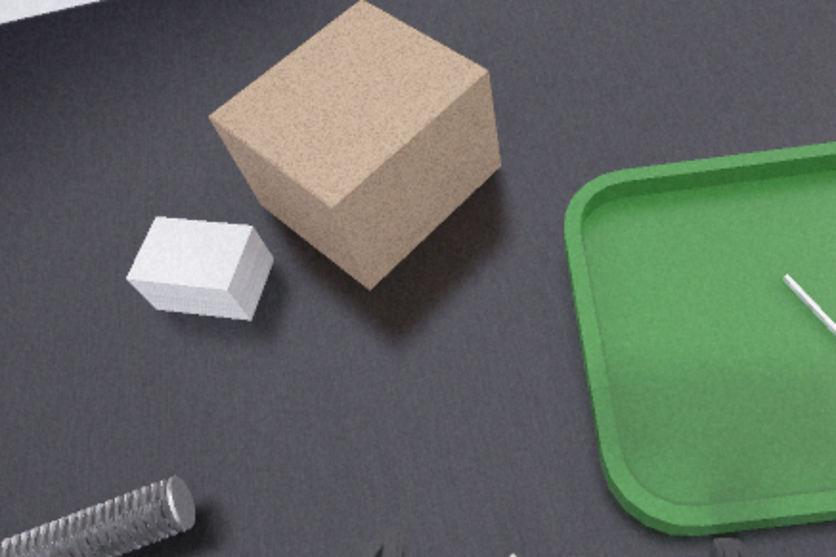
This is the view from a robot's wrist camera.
Query: Estimate how much forward motion is left before the fingertips come level with the tray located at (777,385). Roughly is fine.
Result: 13 centimetres
Query: Estimate how much forward motion is left before the fingertips come level with the block located at (201,268). Roughly is fine.
Result: 17 centimetres
Query: Estimate how much forward motion is left before the fingertips come level with the box located at (364,138). Roughly is fine.
Result: 18 centimetres
Query: Estimate how much forward motion is left before the fingertips come level with the point at (685,222). Roughly is fine.
Result: 19 centimetres
Query: Estimate how much forward motion is left before the fingertips come level with the point at (647,198). Roughly is fine.
Result: 21 centimetres
Query: What translation, sideways and vertical only, points the jaws at the box located at (364,138)? Roughly is fine.
Result: Left by 6 centimetres / up by 2 centimetres
